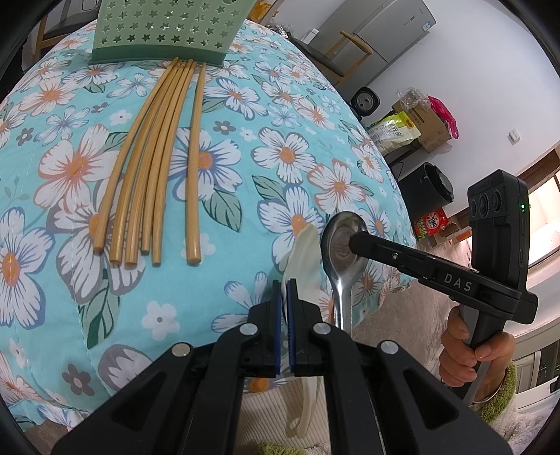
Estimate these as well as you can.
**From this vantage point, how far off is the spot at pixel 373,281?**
Around 20.3 centimetres.

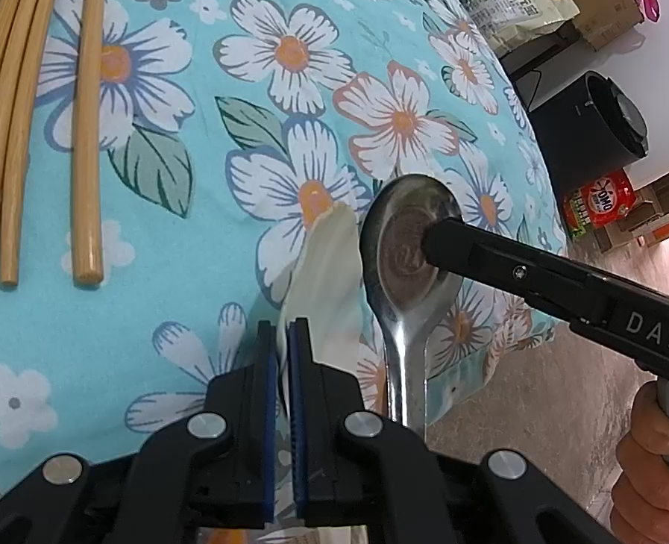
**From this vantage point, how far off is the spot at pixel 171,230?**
Around 11.9 centimetres.

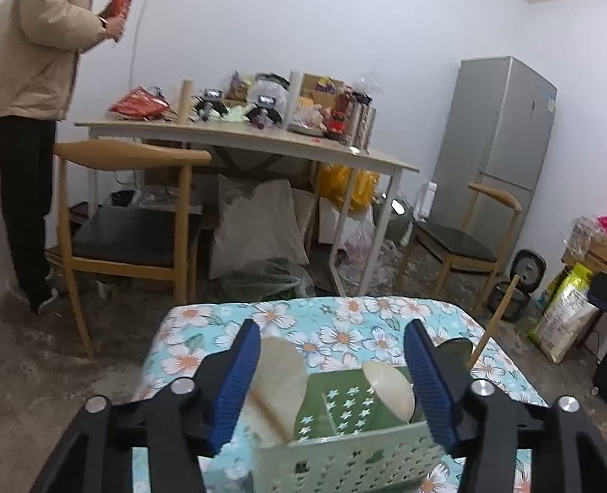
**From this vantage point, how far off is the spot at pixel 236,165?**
Around 185.7 centimetres.

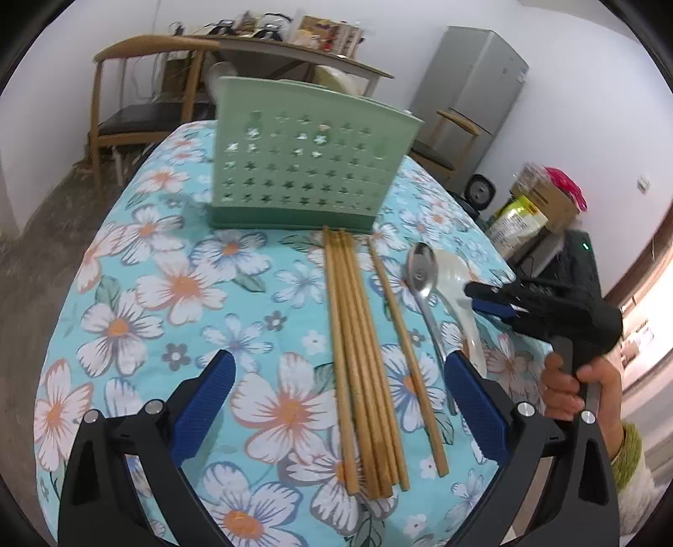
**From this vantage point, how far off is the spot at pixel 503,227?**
Around 142.1 centimetres.

